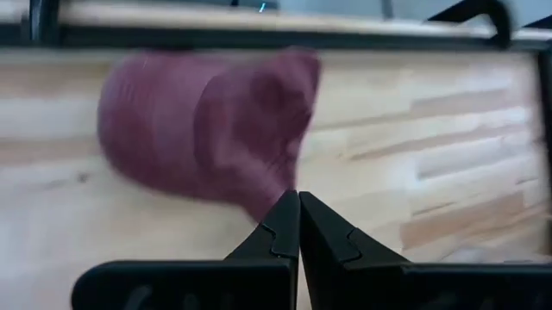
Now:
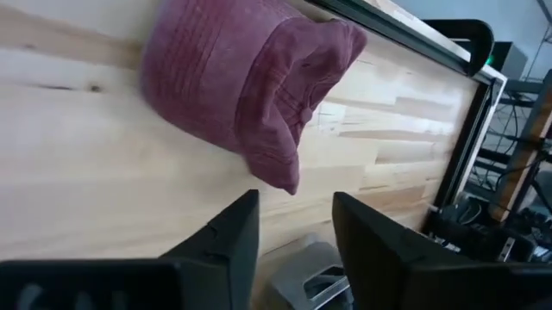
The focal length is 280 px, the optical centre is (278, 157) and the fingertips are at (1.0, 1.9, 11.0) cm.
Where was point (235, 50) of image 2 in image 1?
[172, 112]
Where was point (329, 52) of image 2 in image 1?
[275, 86]
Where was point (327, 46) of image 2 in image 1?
[267, 81]
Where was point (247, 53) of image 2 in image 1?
[186, 111]
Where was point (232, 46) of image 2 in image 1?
[168, 110]
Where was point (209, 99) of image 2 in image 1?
[166, 159]
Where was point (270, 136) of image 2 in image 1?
[235, 175]
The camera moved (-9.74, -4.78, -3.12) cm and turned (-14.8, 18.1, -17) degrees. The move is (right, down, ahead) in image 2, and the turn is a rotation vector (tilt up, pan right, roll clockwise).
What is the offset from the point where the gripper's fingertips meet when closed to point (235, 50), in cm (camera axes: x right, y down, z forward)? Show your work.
Match in image 1: (172, 112)
Lens distortion: small
Without the rotation = (172, 112) rotated by (14.8, -18.1, 17) degrees = (72, -41)
Shift in x = 72 - 235 = -163 px
Pixels from centre = 72 - 278 = -206 px
Depth = (focal length * move right - pixels from centre * move ahead) / shift = (280 * (-9.74) - (-206) * (-3.12)) / (-163) = (-2727.2 - 642.72) / (-163) = -3369.92 / (-163) = 20.7 cm
Right of the camera = (x - centre x) * depth / focal length = (235 - 278) * 20.7 / 280 = -3.2 cm
Down from the camera = (y - centre y) * depth / focal length = (50 - 157) * 20.7 / 280 = -7.9 cm
Offset = (right, down, depth) - fingertips = (-3.2, -7.9, 20.7) - (1.0, 1.9, 11.0) = (-4.2, -9.8, 9.7) cm
Is that point where the fingertips would close? no
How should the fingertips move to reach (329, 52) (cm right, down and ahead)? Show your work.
Match in image 1: (275, 86)
Lens distortion: small
Without the rotation = (275, 86) rotated by (14.8, -18.1, 17) degrees = (216, -15)
Shift in x = 216 - 329 = -113 px
Pixels from centre = 216 - 278 = -62 px
Depth = (focal length * move right - pixels from centre * move ahead) / shift = (280 * (-9.74) - (-62) * (-3.12)) / (-113) = (-2727.2 - 193.44) / (-113) = -2920.64 / (-113) = 25.8 cm
Right of the camera = (x - centre x) * depth / focal length = (329 - 278) * 25.8 / 280 = 4.7 cm
Down from the camera = (y - centre y) * depth / focal length = (52 - 157) * 25.8 / 280 = -9.7 cm
Offset = (right, down, depth) - fingertips = (4.7, -9.7, 25.8) - (1.0, 1.9, 11.0) = (3.7, -11.6, 14.8) cm
Is that point where the fingertips would close? no
